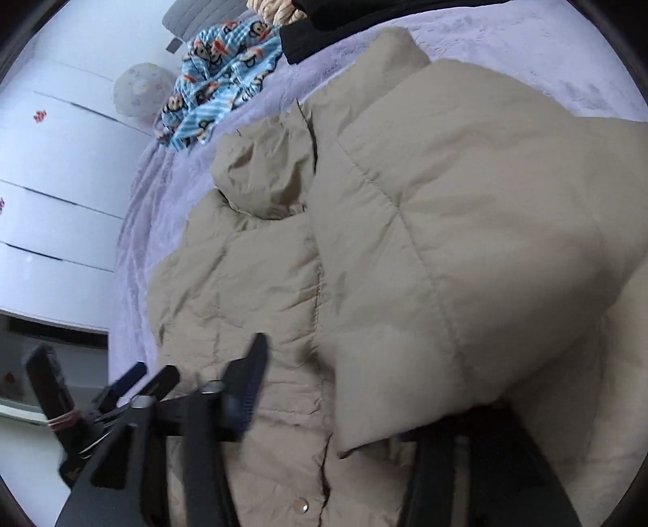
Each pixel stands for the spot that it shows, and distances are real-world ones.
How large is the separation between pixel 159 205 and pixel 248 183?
479mm

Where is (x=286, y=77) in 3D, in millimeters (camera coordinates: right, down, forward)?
(-44, -271, 256)

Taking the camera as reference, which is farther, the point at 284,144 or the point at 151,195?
the point at 151,195

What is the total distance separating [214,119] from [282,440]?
499 millimetres

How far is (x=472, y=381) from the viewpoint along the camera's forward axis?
62mm

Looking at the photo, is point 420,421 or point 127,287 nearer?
point 420,421

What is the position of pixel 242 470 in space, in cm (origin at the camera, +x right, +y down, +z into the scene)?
(-5.8, 14.8, 14.2)

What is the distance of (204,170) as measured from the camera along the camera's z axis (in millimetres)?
345

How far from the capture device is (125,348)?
522 millimetres

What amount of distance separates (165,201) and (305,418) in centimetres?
56.7

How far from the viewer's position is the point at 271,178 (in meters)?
0.187

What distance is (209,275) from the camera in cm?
20.1

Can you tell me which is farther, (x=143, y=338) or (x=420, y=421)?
(x=143, y=338)

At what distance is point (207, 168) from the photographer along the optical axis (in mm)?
340

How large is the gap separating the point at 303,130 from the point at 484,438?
0.201 metres

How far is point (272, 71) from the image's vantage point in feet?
0.932

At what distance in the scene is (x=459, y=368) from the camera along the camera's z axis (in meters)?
0.063

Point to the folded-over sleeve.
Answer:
[465,226]
